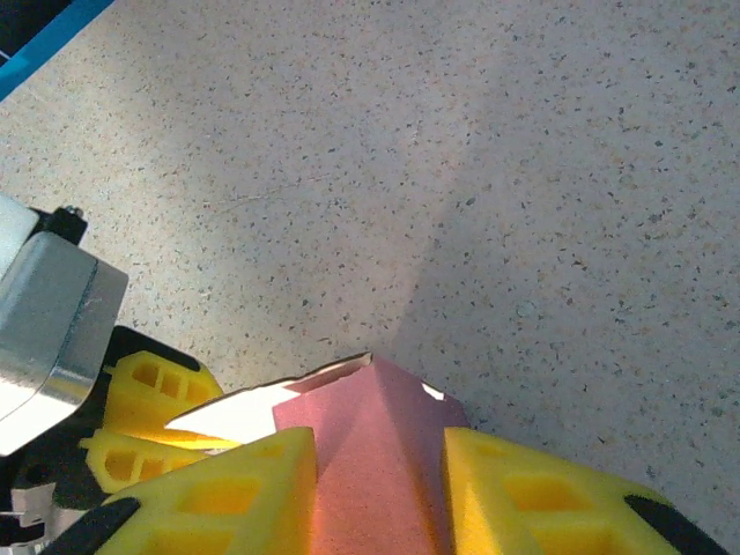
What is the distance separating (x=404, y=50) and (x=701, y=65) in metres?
0.161

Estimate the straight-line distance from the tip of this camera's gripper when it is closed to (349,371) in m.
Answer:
0.020

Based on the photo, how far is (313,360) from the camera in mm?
242

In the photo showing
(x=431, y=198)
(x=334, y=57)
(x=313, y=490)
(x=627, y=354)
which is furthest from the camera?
(x=334, y=57)

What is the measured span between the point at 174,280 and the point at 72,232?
0.566 ft

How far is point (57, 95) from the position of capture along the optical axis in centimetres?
40.5

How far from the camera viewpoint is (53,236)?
0.368 ft

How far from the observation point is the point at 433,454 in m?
0.097

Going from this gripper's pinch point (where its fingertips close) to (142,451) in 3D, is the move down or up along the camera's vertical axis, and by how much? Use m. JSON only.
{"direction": "down", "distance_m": 0.024}

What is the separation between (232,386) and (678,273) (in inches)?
8.97

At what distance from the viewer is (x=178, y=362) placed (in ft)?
0.612

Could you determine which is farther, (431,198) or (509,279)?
(431,198)

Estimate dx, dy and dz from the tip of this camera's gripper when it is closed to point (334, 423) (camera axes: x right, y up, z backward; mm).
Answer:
(-9, 5, -2)

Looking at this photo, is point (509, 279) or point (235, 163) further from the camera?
point (235, 163)

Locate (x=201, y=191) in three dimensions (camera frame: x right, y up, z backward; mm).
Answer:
(-116, 62, -307)

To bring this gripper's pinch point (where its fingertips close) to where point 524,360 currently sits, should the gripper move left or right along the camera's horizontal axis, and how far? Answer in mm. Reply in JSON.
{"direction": "right", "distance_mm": 68}

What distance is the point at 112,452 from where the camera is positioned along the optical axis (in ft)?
0.489

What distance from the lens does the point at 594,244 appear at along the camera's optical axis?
0.211 meters

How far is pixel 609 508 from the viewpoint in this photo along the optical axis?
0.060 m

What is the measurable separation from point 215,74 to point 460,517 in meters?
0.355

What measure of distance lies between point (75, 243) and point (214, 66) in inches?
10.59

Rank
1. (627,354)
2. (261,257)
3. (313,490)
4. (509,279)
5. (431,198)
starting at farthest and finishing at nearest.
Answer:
1. (261,257)
2. (431,198)
3. (509,279)
4. (627,354)
5. (313,490)

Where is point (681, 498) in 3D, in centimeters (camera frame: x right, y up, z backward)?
(11.9, -8.3, -17.2)

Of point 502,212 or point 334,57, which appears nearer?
point 502,212

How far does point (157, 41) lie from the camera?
1.242 ft

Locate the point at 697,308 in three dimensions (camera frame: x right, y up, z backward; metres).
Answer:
(0.138, -0.011, -0.189)

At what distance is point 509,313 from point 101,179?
1.049 ft
